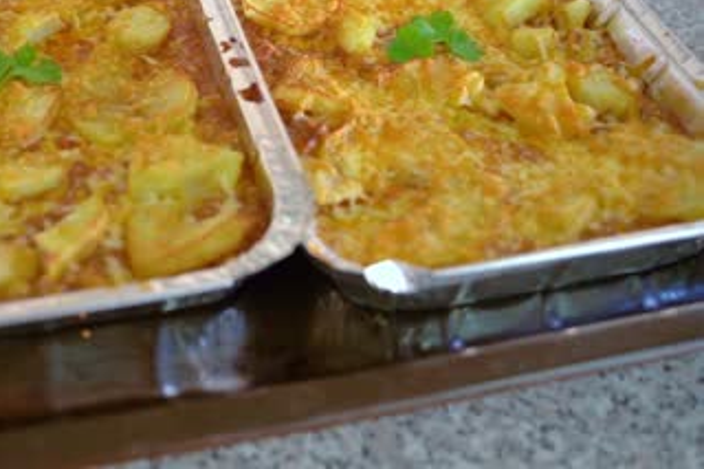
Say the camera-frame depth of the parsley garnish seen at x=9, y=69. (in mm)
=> 610mm.
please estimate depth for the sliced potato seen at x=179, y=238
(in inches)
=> 21.1in.
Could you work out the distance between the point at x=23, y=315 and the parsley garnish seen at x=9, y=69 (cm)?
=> 13.9cm.
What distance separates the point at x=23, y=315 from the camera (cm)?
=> 51.2cm.
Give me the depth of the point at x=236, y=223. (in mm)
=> 548mm.
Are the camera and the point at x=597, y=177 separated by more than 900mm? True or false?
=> False.
